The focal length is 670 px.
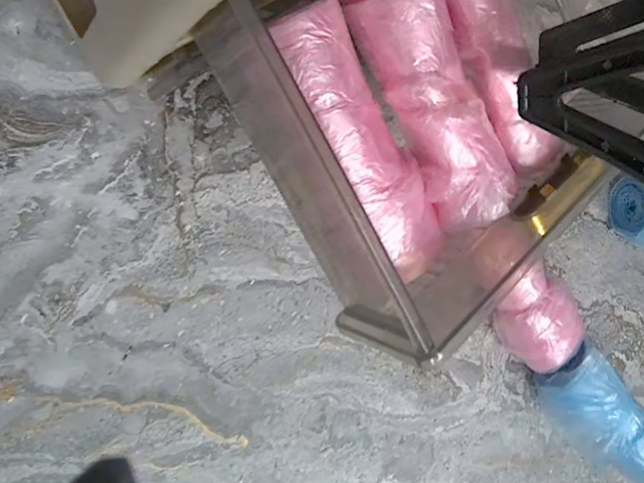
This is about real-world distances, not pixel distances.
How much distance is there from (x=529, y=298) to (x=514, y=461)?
9.2cm

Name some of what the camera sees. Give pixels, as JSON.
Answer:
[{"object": "clear drawer", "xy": [402, 322]}]

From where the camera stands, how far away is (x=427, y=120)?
0.894ft

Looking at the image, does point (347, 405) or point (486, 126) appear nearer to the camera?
point (486, 126)

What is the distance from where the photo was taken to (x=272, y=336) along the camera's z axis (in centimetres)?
34.0

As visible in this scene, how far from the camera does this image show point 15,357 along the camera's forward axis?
0.995 ft

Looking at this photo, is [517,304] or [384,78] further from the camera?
[517,304]

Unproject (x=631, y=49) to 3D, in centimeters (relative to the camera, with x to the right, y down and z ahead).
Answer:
(10.0, -5.8, 19.8)

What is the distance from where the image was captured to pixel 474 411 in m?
0.382

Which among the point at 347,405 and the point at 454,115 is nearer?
the point at 454,115

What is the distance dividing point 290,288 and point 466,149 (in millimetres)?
116

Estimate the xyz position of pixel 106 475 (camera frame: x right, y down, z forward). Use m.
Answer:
(-0.027, 0.028, 0.105)

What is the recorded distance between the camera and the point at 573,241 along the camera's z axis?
0.411m

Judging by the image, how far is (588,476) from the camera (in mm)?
416

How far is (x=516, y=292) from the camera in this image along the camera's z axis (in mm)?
362

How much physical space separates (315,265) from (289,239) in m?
0.018

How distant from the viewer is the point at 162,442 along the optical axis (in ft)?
1.066

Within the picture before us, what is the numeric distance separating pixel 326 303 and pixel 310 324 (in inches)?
0.48
